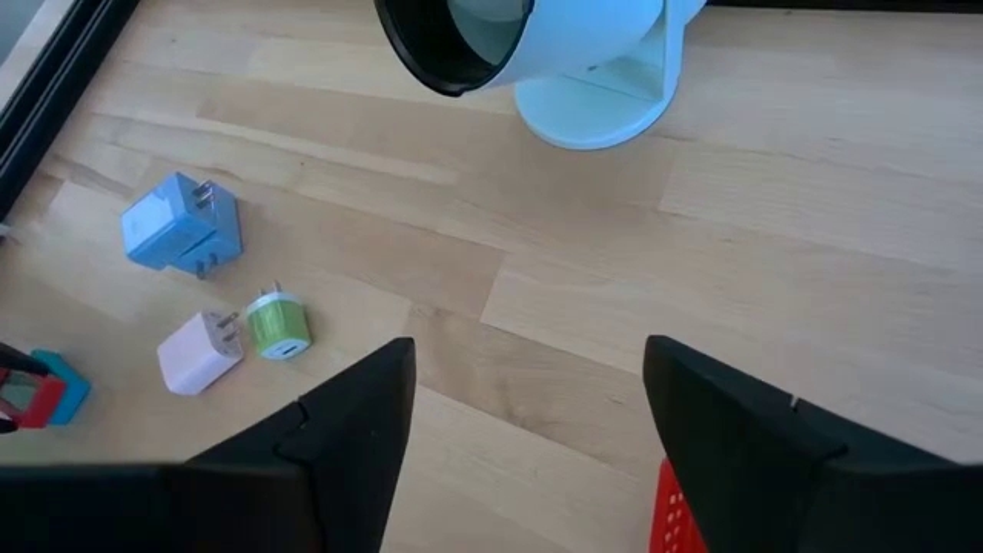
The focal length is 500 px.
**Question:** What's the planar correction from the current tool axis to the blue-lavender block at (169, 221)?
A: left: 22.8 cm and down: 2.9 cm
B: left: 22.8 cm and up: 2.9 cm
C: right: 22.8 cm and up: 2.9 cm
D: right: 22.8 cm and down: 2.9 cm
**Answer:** A

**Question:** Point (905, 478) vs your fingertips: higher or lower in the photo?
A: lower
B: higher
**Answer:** A

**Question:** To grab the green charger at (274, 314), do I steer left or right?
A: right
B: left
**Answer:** B

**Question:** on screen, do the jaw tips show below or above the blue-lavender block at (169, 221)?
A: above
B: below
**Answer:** B

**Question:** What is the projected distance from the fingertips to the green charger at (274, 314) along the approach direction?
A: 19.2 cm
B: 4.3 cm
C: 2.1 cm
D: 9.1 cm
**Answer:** A

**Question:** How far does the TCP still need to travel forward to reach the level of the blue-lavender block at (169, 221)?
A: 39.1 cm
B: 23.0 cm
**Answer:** B

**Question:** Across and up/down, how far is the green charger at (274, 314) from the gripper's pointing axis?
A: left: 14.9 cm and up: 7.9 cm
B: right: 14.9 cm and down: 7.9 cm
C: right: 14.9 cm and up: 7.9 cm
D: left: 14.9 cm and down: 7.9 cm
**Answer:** D

